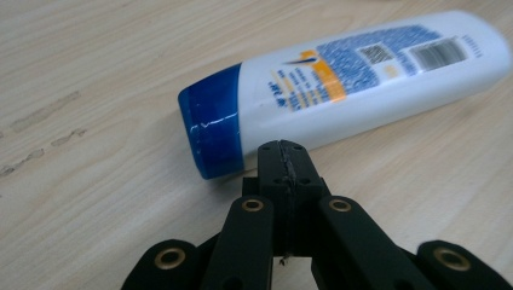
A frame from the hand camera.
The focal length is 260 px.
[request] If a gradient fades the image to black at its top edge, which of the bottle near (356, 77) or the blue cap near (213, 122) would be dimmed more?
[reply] The bottle
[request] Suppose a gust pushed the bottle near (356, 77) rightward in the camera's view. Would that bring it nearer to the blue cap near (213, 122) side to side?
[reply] No
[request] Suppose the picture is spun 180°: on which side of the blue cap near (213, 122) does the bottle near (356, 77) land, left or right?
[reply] Left
